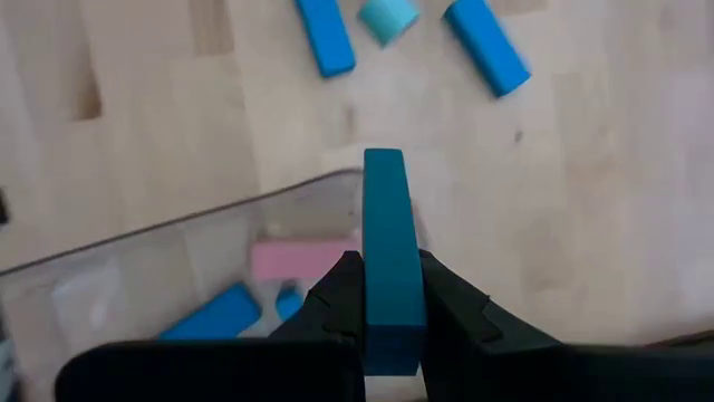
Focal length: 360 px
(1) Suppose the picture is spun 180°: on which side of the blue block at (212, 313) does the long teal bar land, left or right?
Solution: left
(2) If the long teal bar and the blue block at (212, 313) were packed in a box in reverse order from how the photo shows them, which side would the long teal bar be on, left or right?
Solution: left
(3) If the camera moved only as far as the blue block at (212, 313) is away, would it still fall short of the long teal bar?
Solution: no
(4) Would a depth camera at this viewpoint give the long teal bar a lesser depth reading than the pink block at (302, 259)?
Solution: yes
